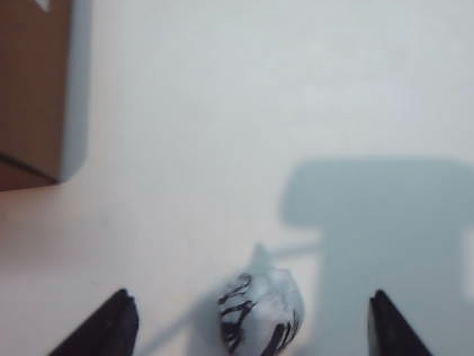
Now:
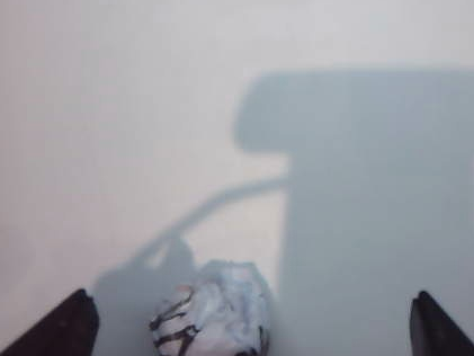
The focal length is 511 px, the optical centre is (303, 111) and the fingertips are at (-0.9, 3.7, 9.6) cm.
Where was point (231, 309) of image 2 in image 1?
[275, 294]
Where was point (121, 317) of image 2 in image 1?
[200, 296]
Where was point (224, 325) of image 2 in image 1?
[271, 302]
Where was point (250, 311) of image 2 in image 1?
[287, 299]
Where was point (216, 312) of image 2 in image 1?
[266, 294]
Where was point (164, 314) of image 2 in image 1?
[230, 293]
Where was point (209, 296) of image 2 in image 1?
[261, 285]
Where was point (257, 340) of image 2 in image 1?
[291, 318]
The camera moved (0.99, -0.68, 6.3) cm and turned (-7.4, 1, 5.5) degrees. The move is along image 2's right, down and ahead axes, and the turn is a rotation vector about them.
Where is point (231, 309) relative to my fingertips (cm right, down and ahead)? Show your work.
In image 1: (275, 294)
Lens distortion: small
With the camera's turn undone = (275, 294) rotated by (7.4, -1, -5.5) degrees = (281, 225)
Shift in y = 225 - 309 = -84 px
Pixels from centre = 225 - 111 = 114 px
Depth = (focal length * move down - pixels from centre * move ahead) / shift = (511 * (-0.68) - 114 * 6.3) / (-84) = (-347.48 - 718.2) / (-84) = -1065.68 / (-84) = 12.7 cm
Right of the camera = (x - centre x) * depth / focal length = (231 - 303) * 12.7 / 511 = -1.8 cm
Down from the camera = (y - centre y) * depth / focal length = (309 - 111) * 12.7 / 511 = 4.9 cm
From the fingertips = (right, down, depth) - fingertips = (-1.8, 4.9, 12.7) - (-0.9, 3.7, 9.6) = (-0.9, 1.2, 3.1) cm
Between the fingers? no
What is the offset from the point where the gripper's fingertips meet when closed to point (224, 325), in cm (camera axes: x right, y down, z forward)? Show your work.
In image 1: (271, 302)
Lens distortion: small
With the camera's turn undone = (271, 302) rotated by (7.4, -1, -5.5) degrees = (278, 233)
Shift in y = 233 - 325 = -92 px
Pixels from centre = 233 - 111 = 122 px
Depth = (focal length * move down - pixels from centre * move ahead) / shift = (511 * (-0.68) - 122 * 6.3) / (-92) = (-347.48 - 768.6) / (-92) = -1116.08 / (-92) = 12.1 cm
Right of the camera = (x - centre x) * depth / focal length = (224 - 303) * 12.1 / 511 = -1.9 cm
Down from the camera = (y - centre y) * depth / focal length = (325 - 111) * 12.1 / 511 = 5.1 cm
From the fingertips = (right, down, depth) - fingertips = (-1.9, 5.1, 12.1) - (-0.9, 3.7, 9.6) = (-1.0, 1.4, 2.5) cm
Between the fingers? no
